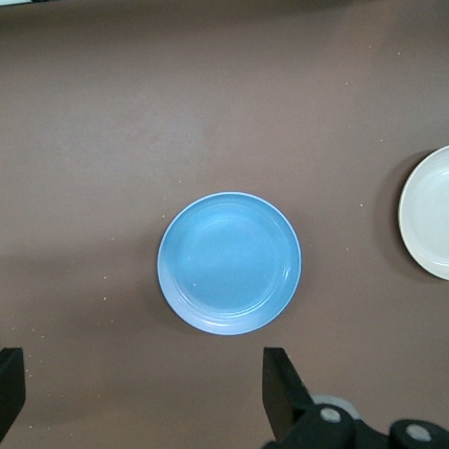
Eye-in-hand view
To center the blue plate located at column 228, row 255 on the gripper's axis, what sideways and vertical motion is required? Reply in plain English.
It's 9.0 cm to the right and 4.7 cm down in the gripper's frame.

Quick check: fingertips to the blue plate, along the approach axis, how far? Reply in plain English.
About 40.2 cm.

